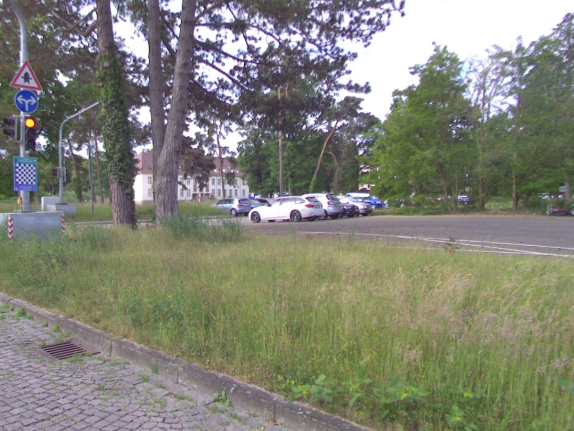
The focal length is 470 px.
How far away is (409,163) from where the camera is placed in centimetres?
3080

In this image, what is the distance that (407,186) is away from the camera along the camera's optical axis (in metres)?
33.0

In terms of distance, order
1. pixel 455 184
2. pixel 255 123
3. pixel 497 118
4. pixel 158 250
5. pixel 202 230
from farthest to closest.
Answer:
pixel 455 184
pixel 497 118
pixel 255 123
pixel 202 230
pixel 158 250

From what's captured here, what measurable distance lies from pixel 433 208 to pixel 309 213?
8418mm

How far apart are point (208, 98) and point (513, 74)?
1782 cm

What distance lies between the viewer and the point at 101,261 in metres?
8.61

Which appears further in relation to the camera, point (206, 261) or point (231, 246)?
point (231, 246)

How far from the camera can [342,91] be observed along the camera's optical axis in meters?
14.8

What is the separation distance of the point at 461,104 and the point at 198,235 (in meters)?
22.5

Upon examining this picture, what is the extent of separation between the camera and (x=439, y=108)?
94.3 ft

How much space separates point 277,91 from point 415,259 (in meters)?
14.0

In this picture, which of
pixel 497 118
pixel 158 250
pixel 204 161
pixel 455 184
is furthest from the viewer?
pixel 204 161

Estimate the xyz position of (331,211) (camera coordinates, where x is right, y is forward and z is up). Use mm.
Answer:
(2537, 28094, 258)

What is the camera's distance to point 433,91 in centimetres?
3103

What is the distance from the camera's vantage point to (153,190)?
13.9 meters

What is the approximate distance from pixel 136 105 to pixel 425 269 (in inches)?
640

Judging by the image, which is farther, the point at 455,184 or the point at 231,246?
the point at 455,184

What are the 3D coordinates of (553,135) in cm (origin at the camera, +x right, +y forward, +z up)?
(1590, 3056, 476)

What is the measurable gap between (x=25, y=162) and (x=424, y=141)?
28.5 meters

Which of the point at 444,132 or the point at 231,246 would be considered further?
the point at 444,132

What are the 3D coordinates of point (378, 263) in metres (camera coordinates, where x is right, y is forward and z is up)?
(1.45, 7.95, -0.75)

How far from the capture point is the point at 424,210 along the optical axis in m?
32.3

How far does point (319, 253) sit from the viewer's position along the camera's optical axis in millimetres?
9160
